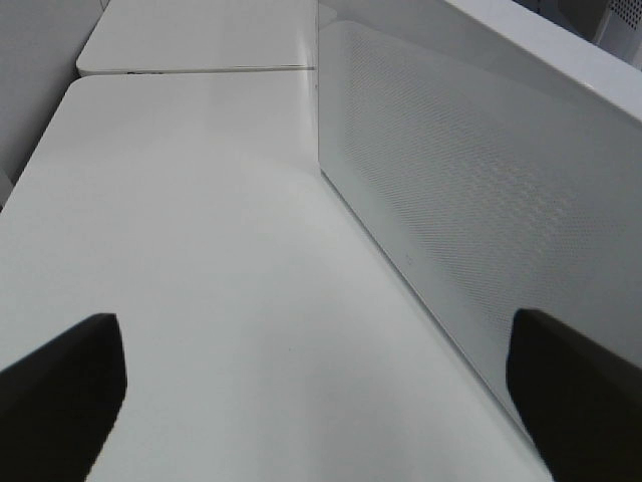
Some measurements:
Let me know the depth of the surface at (106, 302). -> 0.385 metres
The door at (472, 200) — depth? -> 0.274 metres
What's the 3D distance the surface at (135, 394) to the door at (472, 200)? -> 0.251 metres
Check whether the surface at (604, 420) lies at a greater depth than the surface at (366, 419). Yes or no? -> No
Measured from the camera, is the surface at (135, 394) farther than the surface at (97, 256)? Yes or no? -> No
